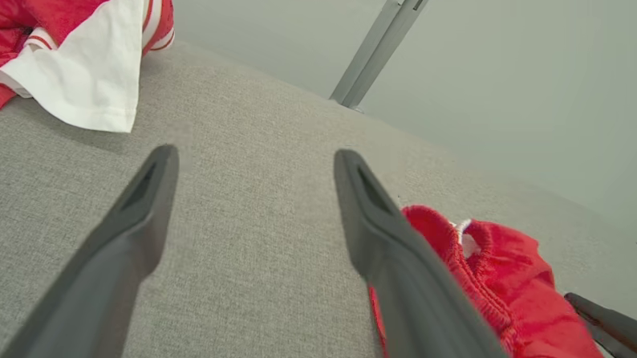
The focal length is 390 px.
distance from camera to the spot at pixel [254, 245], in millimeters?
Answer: 238 mm
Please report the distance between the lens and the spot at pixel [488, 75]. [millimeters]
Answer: 801 mm
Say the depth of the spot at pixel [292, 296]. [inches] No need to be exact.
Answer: 9 in
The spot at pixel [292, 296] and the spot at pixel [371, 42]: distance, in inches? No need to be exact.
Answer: 24 in
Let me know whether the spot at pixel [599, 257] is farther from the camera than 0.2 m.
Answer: yep
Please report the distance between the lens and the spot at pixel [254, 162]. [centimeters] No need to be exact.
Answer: 29 cm
